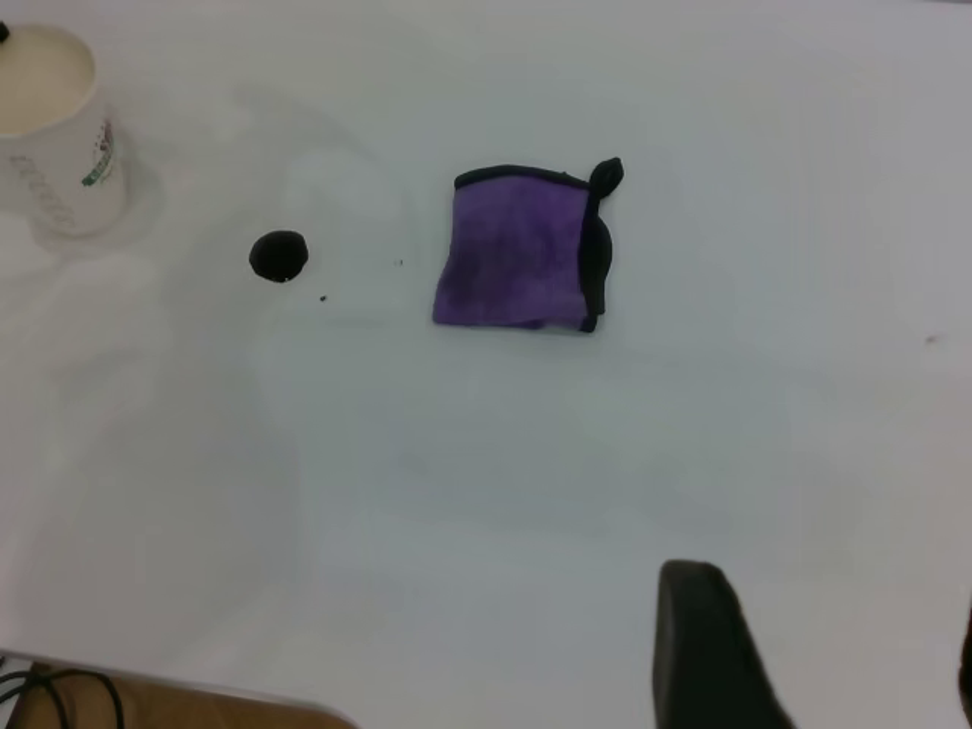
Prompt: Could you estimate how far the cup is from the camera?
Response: approximately 53.6 cm

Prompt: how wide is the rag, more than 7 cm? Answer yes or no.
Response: yes

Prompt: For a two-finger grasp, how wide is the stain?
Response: approximately 3.9 cm

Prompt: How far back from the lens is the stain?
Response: approximately 61.0 cm

